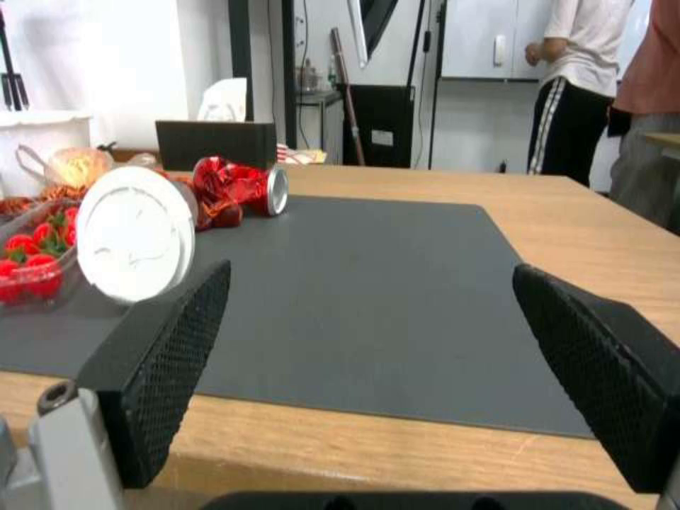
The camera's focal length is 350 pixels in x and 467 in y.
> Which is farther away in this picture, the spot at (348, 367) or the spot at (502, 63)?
the spot at (502, 63)
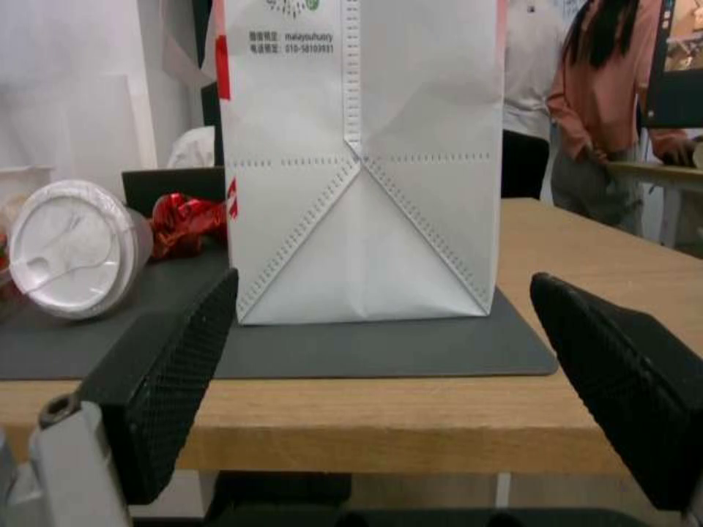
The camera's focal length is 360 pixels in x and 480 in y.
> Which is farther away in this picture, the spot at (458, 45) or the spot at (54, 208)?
the spot at (54, 208)
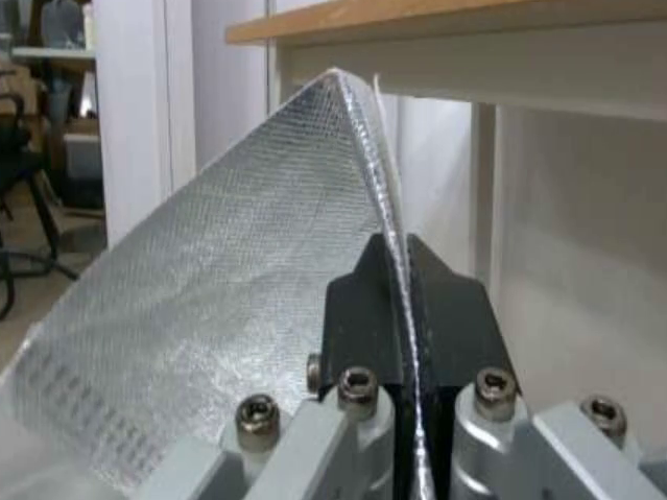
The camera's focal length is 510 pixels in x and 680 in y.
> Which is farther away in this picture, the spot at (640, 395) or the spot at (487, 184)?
the spot at (487, 184)
